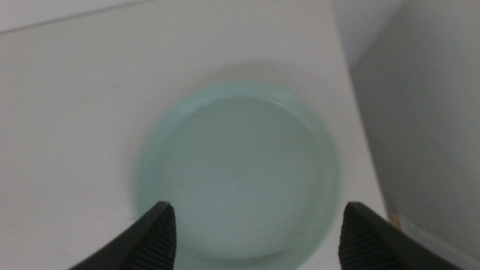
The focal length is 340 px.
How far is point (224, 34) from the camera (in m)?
0.34
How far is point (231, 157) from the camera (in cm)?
32.0
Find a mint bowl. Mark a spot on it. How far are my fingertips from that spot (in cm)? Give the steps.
Where the fingertips would meet: at (255, 228), depth ≈ 11.9 cm
Mint bowl: at (238, 174), depth ≈ 31.7 cm
Ahead = object depth - fingertip depth = 31.7 - 11.9 = 19.8 cm
Right of the fingertips ≈ -0.4 cm
Down from the fingertips ≈ 0.3 cm
Straight-line distance = √(ahead² + right² + down²) = √(19.8² + (-0.4)² + 0.3²) = 19.8 cm
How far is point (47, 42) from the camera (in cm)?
35.3
